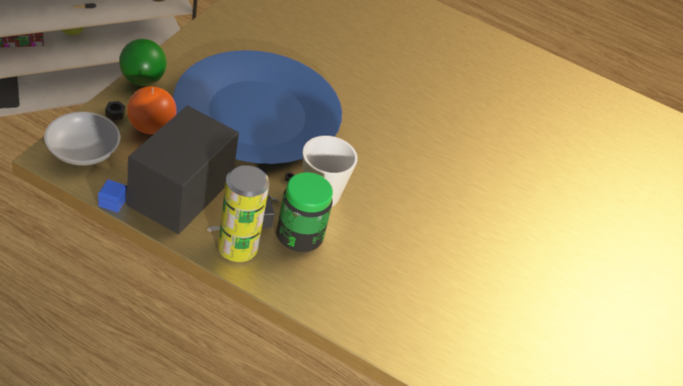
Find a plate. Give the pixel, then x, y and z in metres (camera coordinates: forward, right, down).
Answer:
(262, 102), at (1.458, -0.122, -0.139)

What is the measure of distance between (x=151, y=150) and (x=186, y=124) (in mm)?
69

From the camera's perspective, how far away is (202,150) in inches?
48.63

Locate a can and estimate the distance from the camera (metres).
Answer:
(242, 213), 1.166 metres

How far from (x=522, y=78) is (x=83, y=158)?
2.466ft

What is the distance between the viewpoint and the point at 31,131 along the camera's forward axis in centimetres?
252.0

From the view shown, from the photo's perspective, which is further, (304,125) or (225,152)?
(304,125)

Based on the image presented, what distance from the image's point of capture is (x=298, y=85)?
1.492 m

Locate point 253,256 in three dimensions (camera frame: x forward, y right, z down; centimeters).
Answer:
(124.2, -11.6, 8.4)

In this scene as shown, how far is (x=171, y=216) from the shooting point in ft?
4.057

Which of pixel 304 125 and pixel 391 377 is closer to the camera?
pixel 391 377

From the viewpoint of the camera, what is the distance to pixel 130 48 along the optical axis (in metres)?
1.396

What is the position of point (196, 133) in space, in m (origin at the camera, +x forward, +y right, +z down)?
(1.255, -0.192, -0.078)

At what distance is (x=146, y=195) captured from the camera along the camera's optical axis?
4.050ft

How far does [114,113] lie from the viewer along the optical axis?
1.371m

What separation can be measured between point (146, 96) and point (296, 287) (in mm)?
354

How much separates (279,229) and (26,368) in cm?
103.3

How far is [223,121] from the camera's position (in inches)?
55.66

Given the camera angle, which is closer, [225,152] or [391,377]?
[391,377]
